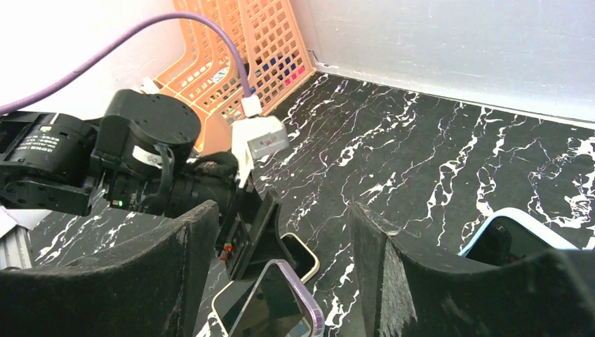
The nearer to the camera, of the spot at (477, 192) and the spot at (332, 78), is the spot at (477, 192).
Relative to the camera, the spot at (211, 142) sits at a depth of 60.3 cm.
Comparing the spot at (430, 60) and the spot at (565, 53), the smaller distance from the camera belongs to the spot at (565, 53).
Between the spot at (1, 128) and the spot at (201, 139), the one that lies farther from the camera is the spot at (201, 139).
